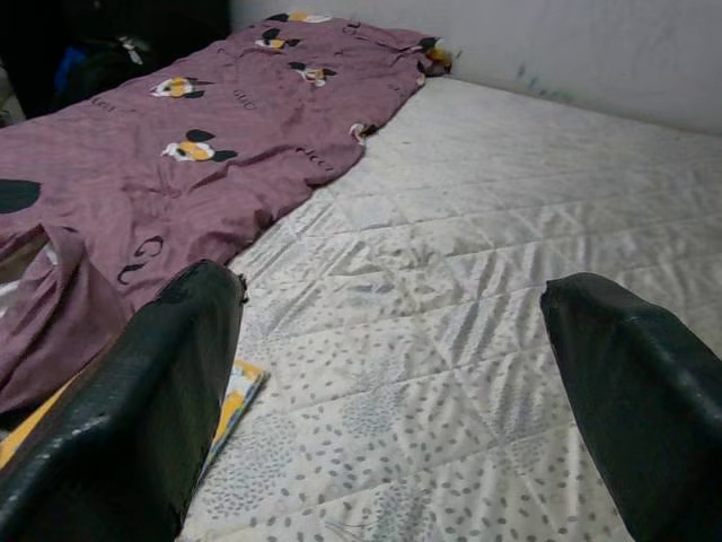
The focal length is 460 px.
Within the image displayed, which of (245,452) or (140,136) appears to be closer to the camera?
(245,452)

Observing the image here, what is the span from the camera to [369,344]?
1.771ft

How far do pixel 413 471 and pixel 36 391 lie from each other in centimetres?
35.9

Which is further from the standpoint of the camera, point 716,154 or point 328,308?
point 716,154

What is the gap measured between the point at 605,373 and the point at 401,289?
53.8 centimetres

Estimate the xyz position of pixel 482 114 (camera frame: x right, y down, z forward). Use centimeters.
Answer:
(30.3, -37.5, 111.6)

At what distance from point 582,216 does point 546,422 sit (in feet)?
1.478

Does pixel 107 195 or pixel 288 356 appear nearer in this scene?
pixel 288 356

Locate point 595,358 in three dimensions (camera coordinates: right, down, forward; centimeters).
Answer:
(4.3, 1.6, 8.2)

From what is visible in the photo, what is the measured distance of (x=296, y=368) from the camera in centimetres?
50.7

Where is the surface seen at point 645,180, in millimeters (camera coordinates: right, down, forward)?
(581, -179, 922)

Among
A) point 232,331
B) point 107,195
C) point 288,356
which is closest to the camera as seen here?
point 232,331

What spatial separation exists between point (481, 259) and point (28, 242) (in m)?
0.561

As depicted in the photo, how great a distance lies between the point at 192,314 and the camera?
7.3 centimetres

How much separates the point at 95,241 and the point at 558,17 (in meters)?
1.174

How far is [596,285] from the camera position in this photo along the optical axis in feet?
0.290

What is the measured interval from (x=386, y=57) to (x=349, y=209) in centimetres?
70.8

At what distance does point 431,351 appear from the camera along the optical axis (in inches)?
21.22

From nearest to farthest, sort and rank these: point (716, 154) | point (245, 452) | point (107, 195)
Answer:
point (245, 452), point (107, 195), point (716, 154)

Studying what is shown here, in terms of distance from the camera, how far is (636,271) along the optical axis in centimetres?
69.1

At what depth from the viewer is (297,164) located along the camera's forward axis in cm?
81.7

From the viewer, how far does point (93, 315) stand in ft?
1.560

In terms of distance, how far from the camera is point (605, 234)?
2.491ft
